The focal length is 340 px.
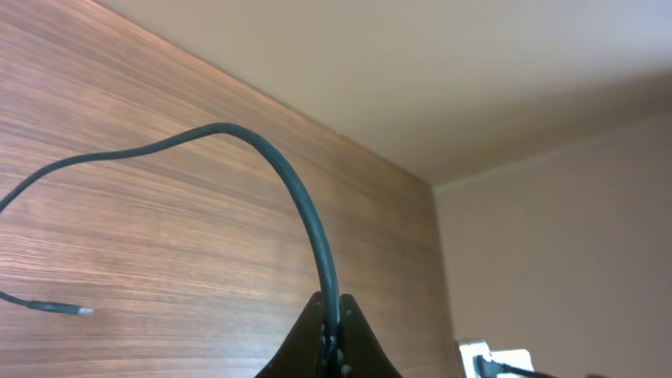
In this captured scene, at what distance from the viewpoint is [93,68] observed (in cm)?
45.3

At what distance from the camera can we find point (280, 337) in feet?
1.75

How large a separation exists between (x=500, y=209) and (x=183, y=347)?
801 mm

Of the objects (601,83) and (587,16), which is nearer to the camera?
(587,16)

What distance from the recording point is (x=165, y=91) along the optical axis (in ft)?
1.70

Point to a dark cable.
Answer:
[299,184]

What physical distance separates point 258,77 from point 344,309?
0.60 metres

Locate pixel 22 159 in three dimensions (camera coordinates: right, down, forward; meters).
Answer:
(-0.345, -0.034, 0.371)

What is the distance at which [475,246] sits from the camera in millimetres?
922

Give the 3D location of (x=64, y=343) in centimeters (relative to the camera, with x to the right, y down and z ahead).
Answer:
(-28.2, 16.0, 34.9)

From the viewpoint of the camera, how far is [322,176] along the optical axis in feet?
2.35

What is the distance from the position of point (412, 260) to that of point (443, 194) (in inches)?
10.42

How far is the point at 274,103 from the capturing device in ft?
2.23

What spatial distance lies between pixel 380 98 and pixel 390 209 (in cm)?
29.9

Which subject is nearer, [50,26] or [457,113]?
[50,26]

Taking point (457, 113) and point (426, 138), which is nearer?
point (457, 113)

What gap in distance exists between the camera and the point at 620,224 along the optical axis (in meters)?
0.72

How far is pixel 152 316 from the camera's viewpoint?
0.41 metres
